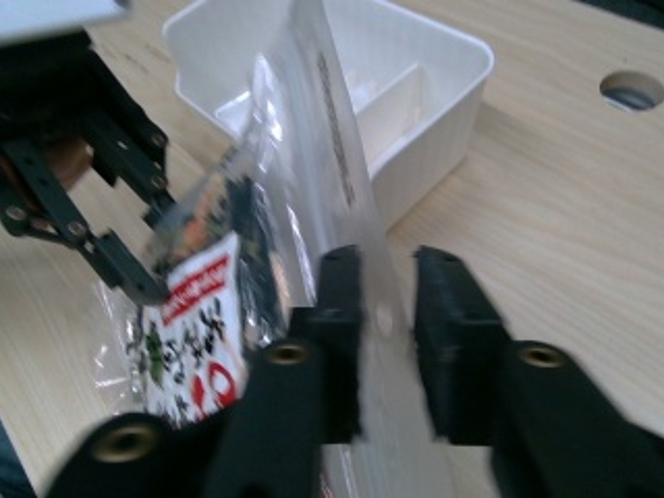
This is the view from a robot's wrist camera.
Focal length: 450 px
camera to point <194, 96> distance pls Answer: Approx. 39.3 centimeters
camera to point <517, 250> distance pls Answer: Approx. 31.0 centimeters
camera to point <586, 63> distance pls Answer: Approx. 39.0 centimeters
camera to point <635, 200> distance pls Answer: Approx. 31.4 centimeters
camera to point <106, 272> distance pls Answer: Approx. 20.3 centimeters
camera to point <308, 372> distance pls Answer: Approx. 6.6 centimeters
